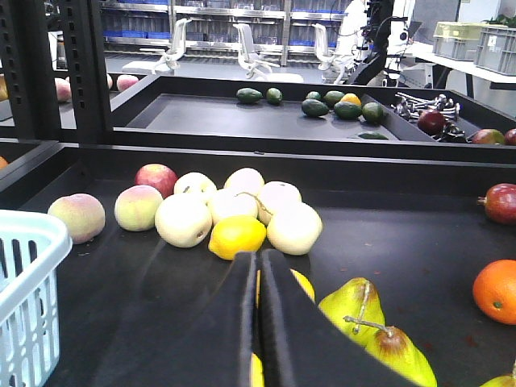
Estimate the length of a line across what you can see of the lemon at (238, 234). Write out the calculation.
Physical span ≈ 8.7 cm
Edges: (208, 246), (263, 226)
Span in the image = √((263 − 208)² + (246 − 226)²) = 59 px
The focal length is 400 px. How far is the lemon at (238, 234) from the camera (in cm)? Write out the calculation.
Depth = focal length × physical span ÷ span in the image = 400 × 8.7 ÷ 59 = 59.0 cm
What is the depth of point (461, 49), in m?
2.549
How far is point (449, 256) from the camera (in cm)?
63.5
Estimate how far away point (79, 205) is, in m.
0.601
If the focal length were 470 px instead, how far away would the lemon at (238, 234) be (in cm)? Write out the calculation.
Depth = focal length × physical span ÷ span in the image = 470 × 8.7 ÷ 59 = 69.3 cm
